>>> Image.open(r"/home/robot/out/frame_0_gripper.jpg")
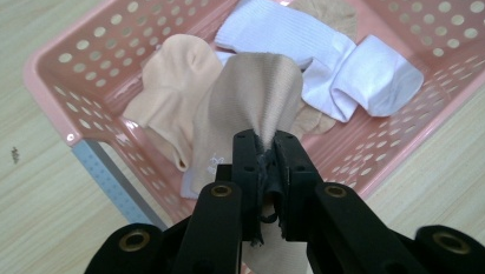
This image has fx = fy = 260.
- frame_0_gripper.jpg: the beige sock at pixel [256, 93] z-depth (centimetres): 11.6
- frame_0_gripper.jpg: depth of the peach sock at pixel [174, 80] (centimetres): 20.9
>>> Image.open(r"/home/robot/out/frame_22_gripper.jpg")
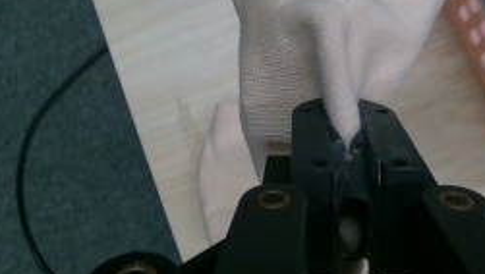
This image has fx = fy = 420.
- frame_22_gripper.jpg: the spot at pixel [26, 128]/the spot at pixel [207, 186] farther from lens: spot at pixel [26, 128]
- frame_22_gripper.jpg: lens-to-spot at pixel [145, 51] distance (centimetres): 27.4
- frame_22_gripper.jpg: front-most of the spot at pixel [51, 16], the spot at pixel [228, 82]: spot at pixel [228, 82]
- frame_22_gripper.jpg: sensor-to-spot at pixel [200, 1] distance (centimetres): 27.0
